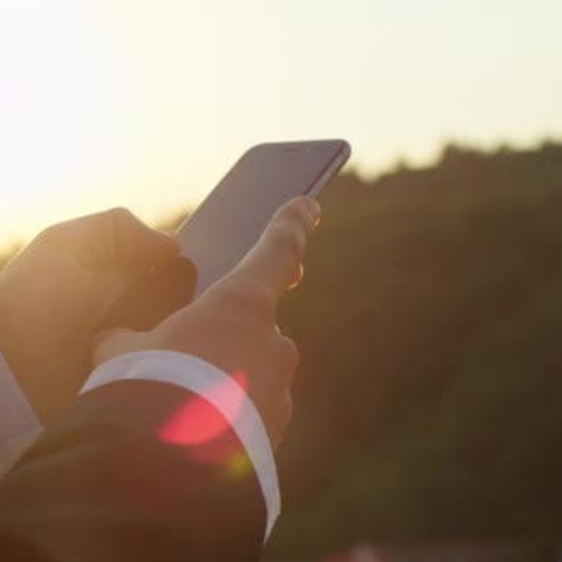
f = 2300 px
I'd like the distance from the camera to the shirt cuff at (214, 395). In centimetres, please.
Roughly 95.8 centimetres.
